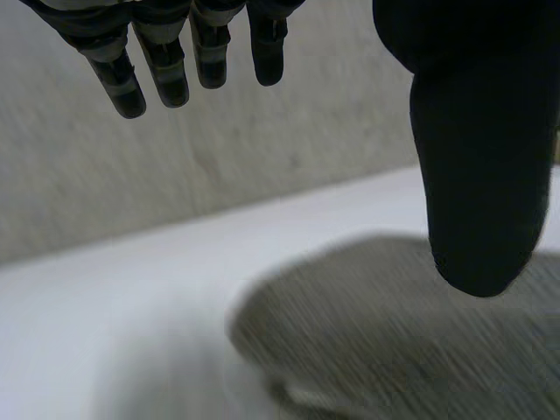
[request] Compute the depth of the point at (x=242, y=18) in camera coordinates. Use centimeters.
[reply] 60.5 cm.
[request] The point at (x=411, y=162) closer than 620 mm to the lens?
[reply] No.
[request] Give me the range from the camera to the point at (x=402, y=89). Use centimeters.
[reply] 74.7 cm.
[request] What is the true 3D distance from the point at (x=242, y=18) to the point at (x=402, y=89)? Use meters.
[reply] 0.369 m.
